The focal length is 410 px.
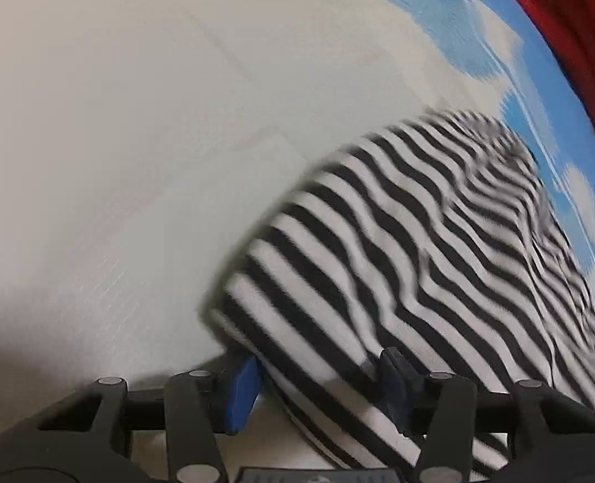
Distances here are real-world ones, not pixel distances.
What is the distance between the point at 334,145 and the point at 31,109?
0.16m

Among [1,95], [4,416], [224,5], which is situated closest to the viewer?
[4,416]

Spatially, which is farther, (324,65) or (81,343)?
(324,65)

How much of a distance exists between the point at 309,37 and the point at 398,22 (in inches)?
4.77

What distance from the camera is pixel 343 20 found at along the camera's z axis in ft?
0.88

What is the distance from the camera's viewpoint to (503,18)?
1.655 feet

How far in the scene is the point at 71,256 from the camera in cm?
13.5

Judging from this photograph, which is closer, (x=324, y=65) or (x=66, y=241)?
(x=66, y=241)

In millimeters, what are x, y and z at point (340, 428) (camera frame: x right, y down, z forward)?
(17, 75, 153)

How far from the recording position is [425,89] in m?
0.30

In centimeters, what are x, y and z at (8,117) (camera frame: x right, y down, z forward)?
(-11.8, -5.1, 13.2)

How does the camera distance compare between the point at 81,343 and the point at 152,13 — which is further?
the point at 152,13

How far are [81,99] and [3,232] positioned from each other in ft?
0.21

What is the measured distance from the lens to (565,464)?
0.05 metres

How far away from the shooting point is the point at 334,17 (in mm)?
263

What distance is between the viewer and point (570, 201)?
0.47 m

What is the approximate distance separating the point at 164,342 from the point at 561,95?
745 mm

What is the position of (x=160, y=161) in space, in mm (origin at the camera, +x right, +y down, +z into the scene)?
(-58, -34, 166)

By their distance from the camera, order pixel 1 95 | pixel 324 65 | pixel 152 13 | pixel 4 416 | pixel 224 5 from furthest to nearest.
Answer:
pixel 324 65 → pixel 224 5 → pixel 152 13 → pixel 1 95 → pixel 4 416

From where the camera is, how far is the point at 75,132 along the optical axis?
14.7 cm

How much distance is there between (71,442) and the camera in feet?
0.20

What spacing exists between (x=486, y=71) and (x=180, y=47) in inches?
13.79

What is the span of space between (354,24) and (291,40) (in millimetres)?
74
